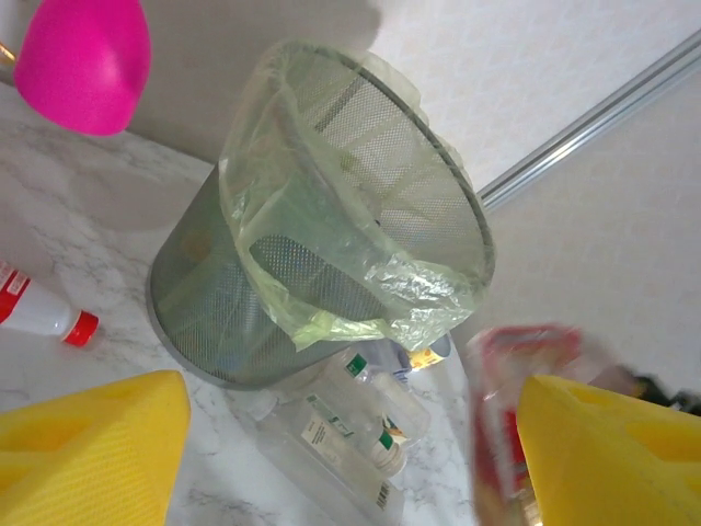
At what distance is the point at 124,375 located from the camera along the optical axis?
1.305ft

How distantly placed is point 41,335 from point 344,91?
35.6cm

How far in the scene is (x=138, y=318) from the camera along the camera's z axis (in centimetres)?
43.7

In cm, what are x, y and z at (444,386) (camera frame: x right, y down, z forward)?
(16.7, 22.0, 75.1)

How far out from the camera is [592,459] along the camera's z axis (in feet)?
0.220

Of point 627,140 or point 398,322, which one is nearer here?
point 398,322

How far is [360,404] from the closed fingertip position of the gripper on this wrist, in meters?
0.456

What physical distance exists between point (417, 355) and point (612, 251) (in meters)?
0.394

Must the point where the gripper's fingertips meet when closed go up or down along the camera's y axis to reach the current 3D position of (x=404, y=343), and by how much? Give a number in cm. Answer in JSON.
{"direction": "down", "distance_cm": 2.9}

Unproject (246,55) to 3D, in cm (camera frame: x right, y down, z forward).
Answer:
(-12.8, -25.8, 53.4)

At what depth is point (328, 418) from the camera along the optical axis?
1.570ft

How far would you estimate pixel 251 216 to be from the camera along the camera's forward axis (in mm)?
286

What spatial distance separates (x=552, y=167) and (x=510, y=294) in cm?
26.5

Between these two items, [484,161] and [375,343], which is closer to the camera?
[375,343]

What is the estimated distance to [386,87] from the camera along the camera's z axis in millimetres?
441

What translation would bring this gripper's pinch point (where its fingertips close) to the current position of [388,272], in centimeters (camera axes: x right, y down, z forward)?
(2.3, -2.3, 16.5)

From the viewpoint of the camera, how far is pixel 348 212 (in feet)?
0.823

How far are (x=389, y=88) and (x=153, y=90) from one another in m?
0.310

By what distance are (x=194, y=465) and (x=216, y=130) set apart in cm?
44.1

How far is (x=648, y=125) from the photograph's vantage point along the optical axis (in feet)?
2.432

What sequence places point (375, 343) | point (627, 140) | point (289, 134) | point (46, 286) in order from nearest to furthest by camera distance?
point (289, 134)
point (46, 286)
point (375, 343)
point (627, 140)

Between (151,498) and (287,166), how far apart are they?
0.213m

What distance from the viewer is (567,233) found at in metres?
0.804

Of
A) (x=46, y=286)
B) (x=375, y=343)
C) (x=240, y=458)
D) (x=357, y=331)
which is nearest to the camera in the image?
(x=357, y=331)

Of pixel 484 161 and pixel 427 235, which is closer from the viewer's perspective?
pixel 427 235

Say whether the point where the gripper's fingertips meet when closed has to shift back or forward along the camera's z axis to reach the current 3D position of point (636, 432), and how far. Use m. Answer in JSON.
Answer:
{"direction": "back", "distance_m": 0.026}

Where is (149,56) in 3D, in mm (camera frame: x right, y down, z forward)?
(-157, -161, 335)
